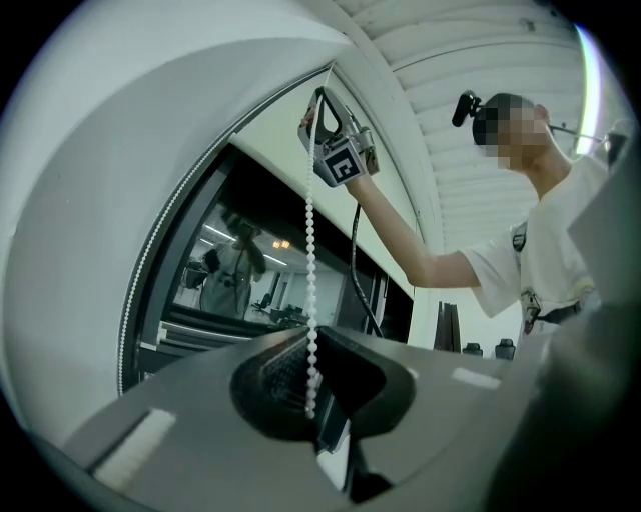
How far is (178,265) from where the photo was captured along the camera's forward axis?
21.3 cm

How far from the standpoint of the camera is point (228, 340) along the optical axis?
26.9 cm

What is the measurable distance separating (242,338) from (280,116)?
1.824ft

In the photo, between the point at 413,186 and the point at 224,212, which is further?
the point at 413,186

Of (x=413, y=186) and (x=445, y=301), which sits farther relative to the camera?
(x=445, y=301)

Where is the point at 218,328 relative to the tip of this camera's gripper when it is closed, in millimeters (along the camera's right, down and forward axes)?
(-219, 102, 155)

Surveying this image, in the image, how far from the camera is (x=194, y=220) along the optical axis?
0.226 metres

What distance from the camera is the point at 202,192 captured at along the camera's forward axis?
0.769ft

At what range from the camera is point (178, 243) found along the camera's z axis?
207mm

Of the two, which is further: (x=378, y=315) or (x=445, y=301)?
(x=445, y=301)

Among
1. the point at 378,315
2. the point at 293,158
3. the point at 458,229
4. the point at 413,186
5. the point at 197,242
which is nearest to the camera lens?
the point at 197,242

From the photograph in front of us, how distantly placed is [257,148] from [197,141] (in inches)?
4.71

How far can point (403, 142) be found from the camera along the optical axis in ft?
2.978

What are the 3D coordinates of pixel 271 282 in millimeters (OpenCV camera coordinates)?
(-119, 70, 367)

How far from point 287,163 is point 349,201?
258 millimetres

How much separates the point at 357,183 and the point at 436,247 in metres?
2.622

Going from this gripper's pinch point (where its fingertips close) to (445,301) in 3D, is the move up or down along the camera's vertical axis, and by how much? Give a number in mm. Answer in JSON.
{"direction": "down", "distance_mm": 767}

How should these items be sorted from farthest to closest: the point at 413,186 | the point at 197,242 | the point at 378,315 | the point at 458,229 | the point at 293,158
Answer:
the point at 458,229
the point at 413,186
the point at 378,315
the point at 293,158
the point at 197,242

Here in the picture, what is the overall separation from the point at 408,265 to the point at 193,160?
1.532ft

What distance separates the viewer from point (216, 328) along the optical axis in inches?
10.32

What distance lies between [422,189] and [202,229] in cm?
171.8

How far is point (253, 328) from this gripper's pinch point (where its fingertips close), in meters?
0.297

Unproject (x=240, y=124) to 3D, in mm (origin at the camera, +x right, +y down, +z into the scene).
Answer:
(-165, -276, 237)

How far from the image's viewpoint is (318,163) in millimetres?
231

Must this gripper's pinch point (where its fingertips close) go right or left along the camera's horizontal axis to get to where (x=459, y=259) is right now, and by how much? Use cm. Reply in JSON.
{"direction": "right", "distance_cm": 31.4}

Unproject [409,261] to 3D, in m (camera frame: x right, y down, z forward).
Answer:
(0.202, 0.015, 0.310)

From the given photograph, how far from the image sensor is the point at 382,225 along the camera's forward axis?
30.0cm
